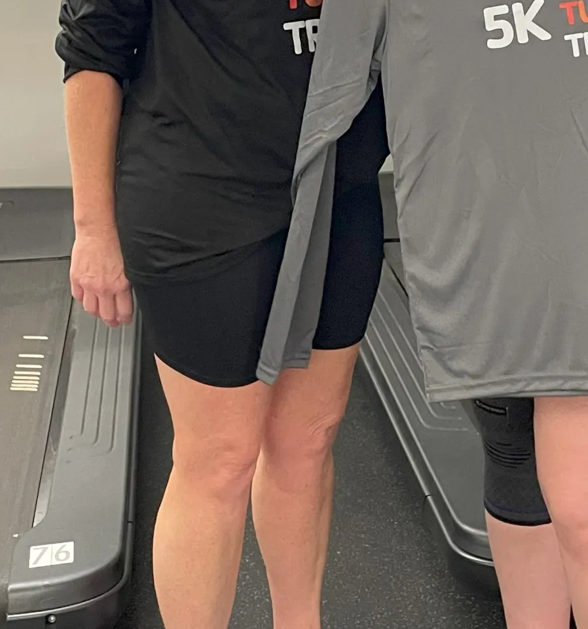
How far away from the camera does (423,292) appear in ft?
5.02

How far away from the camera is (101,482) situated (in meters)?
2.42

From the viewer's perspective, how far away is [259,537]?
1.90 metres

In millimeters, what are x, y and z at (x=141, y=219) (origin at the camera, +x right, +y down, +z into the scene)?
(-190, -121, 1565)

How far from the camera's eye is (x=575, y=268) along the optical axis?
4.73ft

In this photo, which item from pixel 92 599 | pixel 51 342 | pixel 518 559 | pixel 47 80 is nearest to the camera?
pixel 518 559

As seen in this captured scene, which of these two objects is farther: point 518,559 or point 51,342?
point 51,342

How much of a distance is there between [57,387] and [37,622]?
882 mm

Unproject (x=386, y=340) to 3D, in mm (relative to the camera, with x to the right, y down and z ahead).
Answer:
(238, 65, 3135)

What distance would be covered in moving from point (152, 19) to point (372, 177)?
13.6 inches

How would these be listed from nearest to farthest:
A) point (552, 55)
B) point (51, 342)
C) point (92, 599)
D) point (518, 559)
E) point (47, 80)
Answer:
point (552, 55), point (518, 559), point (92, 599), point (51, 342), point (47, 80)

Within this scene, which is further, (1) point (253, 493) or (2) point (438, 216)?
(1) point (253, 493)

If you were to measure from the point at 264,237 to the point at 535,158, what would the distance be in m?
0.36

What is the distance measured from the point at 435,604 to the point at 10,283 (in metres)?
1.66

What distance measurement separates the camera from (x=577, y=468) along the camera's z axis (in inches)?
60.3

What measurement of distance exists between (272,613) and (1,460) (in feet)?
2.29

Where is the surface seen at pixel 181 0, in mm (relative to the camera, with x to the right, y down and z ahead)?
(-139, -388, 1501)

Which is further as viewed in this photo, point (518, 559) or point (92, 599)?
point (92, 599)

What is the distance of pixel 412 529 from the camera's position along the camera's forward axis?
8.56 feet

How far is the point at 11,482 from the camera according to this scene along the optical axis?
247 centimetres

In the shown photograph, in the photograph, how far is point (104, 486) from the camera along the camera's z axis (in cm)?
240

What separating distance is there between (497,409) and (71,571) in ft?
2.74

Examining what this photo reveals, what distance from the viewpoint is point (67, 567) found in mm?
2135
